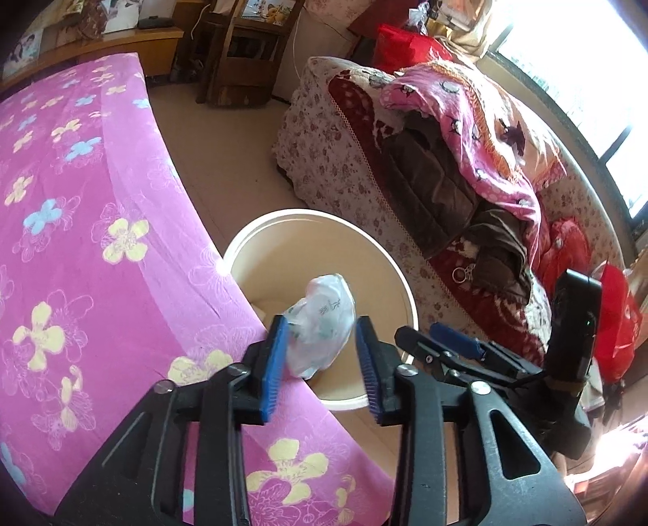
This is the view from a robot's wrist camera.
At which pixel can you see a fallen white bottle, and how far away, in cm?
No fallen white bottle in view, so I can't say.
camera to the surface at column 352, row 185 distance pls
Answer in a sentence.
Judging by eye, the surface at column 352, row 185 is 65.9 cm from the camera.
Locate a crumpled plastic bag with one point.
column 324, row 308
